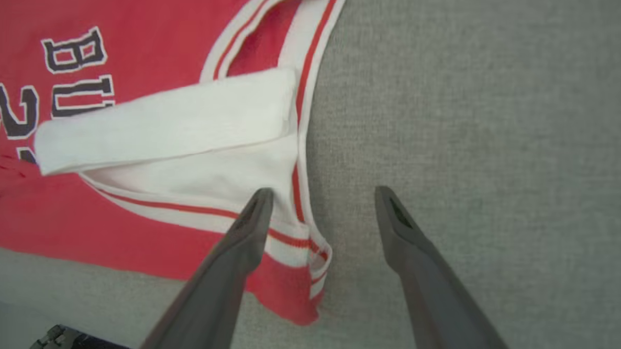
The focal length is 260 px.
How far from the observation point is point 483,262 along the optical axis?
4.27 inches

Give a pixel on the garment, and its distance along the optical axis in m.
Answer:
(135, 33), 0.148 m

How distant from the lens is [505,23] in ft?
0.347

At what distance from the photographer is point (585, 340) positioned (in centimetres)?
9.6

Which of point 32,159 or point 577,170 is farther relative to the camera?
point 32,159

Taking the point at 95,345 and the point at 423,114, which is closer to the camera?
the point at 423,114

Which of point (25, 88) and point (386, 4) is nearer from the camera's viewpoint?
point (386, 4)

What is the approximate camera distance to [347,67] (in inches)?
4.80

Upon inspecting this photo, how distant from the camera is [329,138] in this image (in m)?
0.124

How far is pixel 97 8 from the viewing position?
0.512 feet

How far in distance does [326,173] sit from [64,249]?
0.187 meters

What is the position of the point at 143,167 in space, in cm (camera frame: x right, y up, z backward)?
(-8.3, 0.4, -12.8)

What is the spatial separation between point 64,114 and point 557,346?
11.43 inches

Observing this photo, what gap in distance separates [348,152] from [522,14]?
0.094 metres

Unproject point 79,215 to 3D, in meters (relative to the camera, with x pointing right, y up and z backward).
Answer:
(-0.149, -0.026, -0.163)

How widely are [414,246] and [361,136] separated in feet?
0.194

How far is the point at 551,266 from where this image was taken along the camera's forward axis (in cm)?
9.9

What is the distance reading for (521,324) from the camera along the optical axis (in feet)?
0.340
